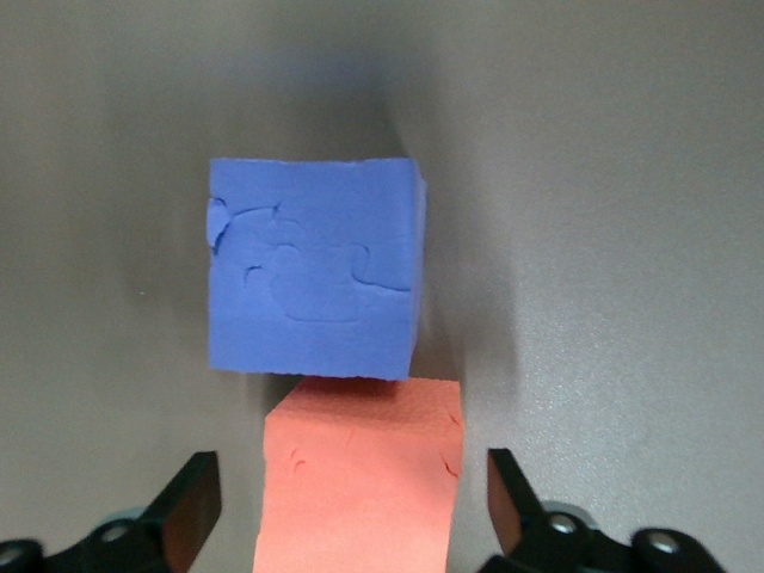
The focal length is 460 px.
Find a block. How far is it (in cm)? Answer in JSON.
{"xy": [316, 241], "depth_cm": 12.8}
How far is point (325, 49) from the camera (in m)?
0.182
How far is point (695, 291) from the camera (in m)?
0.172
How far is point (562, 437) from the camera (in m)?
0.182
